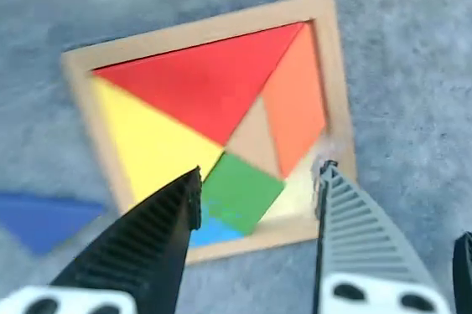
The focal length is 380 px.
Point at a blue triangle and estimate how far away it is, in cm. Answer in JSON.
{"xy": [33, 216], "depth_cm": 19.1}
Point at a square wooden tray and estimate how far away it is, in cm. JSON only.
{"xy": [329, 82], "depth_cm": 17.2}
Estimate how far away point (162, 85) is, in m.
0.170
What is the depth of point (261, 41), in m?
0.165
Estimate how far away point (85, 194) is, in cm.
19.9
